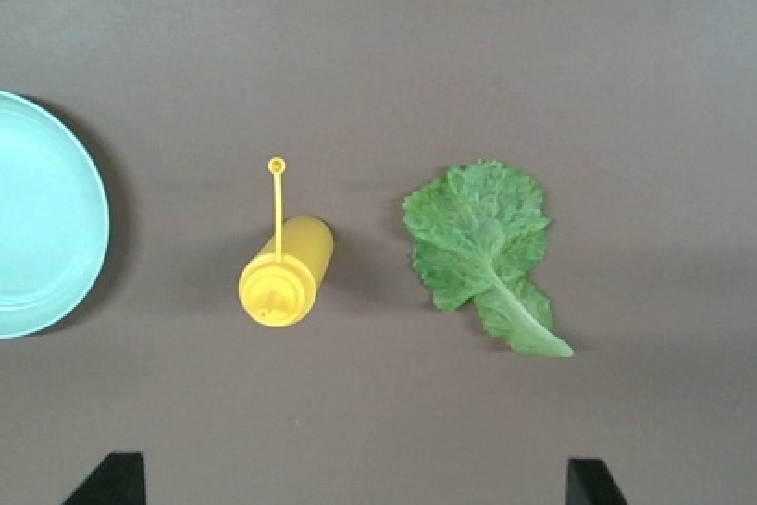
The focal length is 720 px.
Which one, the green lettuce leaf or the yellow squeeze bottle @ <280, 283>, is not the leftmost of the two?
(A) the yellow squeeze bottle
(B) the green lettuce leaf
(B) the green lettuce leaf
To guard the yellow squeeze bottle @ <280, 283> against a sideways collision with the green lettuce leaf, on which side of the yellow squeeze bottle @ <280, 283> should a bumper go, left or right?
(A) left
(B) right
(B) right
